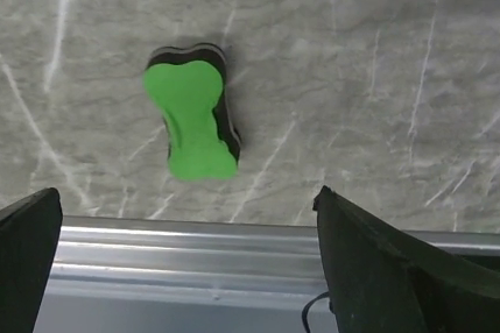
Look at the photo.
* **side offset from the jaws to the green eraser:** left: 0.003 meters
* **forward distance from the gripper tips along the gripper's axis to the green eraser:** 0.075 meters
